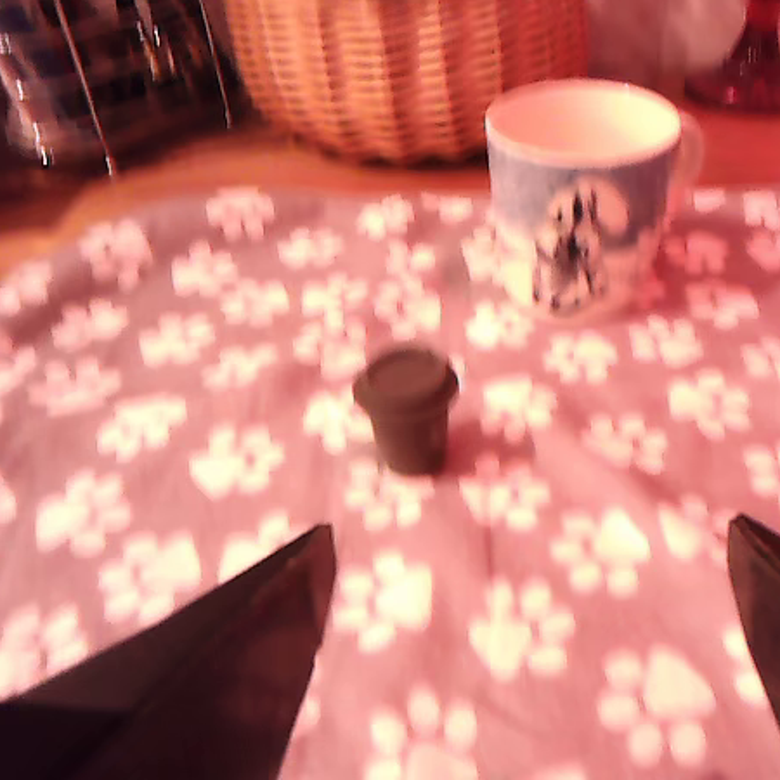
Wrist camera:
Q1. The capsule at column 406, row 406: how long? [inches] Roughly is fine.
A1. Looks like 2 in.

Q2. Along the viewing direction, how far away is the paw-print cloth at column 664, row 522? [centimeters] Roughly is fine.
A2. 27 cm from the camera.

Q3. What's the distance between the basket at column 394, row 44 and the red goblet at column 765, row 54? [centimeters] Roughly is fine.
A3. Roughly 28 cm in a straight line.

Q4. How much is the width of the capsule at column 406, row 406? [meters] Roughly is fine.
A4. I'd estimate 0.03 m.

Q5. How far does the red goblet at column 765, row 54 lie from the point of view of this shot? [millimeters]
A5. Its depth is about 547 mm.

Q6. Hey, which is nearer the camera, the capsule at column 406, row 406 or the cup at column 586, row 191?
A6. Closer: the capsule

